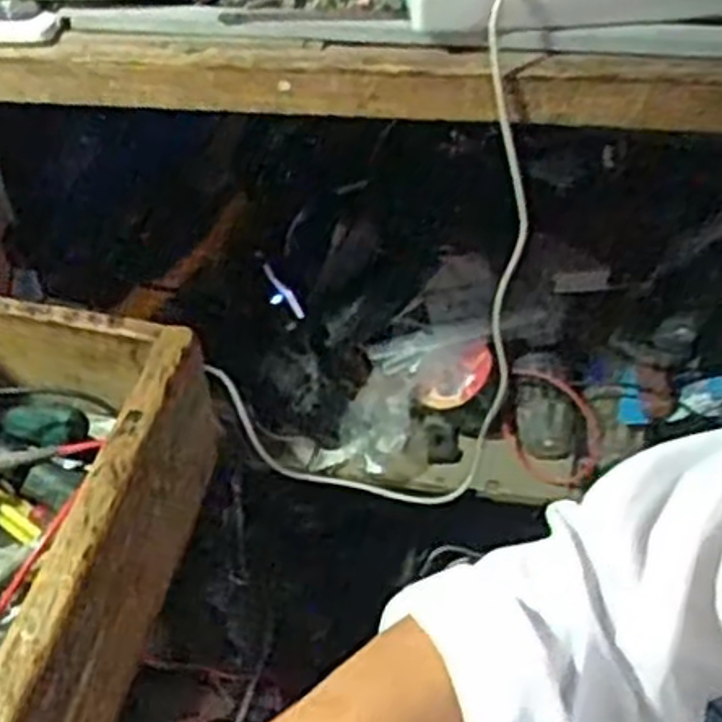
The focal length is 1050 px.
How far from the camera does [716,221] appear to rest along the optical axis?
808 mm

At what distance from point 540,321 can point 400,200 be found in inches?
6.76

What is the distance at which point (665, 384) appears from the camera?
0.81 metres

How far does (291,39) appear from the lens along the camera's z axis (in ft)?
1.86

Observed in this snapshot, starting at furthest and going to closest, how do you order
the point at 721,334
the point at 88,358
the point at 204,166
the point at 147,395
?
the point at 204,166
the point at 721,334
the point at 88,358
the point at 147,395

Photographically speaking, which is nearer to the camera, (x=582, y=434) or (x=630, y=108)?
(x=630, y=108)

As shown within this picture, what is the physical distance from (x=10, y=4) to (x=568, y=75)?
313 millimetres

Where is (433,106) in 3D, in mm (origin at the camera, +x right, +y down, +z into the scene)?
(39, -137, 567)

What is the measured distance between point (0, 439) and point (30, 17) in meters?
0.24

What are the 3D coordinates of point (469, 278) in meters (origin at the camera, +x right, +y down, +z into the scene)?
(0.092, -0.070, 0.911)

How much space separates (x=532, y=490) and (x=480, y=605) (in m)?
0.45

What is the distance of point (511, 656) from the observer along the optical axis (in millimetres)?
395

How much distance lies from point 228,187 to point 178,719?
1.866 feet

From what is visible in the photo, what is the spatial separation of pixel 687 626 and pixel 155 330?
29.7 cm

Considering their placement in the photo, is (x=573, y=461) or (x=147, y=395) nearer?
(x=147, y=395)

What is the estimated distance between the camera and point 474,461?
85.3 centimetres

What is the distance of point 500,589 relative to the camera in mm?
419

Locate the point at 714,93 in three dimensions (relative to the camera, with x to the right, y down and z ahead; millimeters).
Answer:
(176, -134, 540)

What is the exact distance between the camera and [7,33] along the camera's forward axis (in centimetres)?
58.2

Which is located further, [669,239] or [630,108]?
[669,239]

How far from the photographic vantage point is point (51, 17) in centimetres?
57.8

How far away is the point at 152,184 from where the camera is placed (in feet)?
3.03

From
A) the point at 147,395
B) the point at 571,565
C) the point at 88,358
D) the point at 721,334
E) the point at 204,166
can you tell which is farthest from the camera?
the point at 204,166
